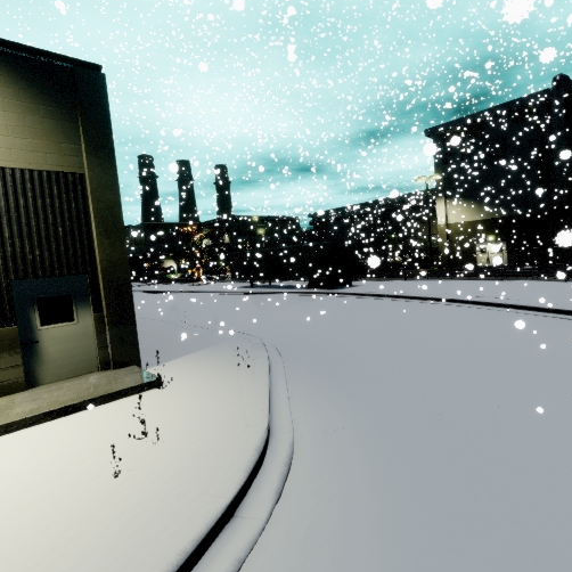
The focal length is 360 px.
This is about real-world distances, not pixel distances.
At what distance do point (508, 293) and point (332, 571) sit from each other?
1754 cm

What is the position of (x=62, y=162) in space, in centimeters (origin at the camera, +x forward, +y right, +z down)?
(912, -532, -296)

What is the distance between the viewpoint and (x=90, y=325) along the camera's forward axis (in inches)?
379

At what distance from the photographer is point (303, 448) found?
566cm

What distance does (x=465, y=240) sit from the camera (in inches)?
1528

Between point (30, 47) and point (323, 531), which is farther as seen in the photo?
point (30, 47)

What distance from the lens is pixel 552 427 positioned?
536 centimetres

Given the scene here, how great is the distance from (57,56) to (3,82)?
1.34 m

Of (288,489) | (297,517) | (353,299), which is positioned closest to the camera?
(297,517)

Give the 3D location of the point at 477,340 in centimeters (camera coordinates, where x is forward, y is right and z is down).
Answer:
(1060, 580, 164)

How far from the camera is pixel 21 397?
8.27 metres

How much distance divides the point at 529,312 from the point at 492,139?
2969cm

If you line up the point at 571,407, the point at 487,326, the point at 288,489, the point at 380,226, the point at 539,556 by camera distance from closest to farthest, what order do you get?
1. the point at 539,556
2. the point at 288,489
3. the point at 571,407
4. the point at 487,326
5. the point at 380,226

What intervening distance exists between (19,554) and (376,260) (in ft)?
14.8

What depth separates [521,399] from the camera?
21.1 feet

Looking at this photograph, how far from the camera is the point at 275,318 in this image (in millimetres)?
18258

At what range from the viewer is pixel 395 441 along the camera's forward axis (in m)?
5.53

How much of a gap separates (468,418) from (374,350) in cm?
474

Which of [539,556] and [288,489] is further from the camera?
[288,489]

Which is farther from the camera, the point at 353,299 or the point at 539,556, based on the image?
the point at 353,299

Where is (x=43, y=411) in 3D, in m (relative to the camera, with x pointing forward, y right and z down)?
(7.21, -4.52, 2.37)

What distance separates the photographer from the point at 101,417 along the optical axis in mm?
7124

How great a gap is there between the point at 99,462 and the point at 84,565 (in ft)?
6.88
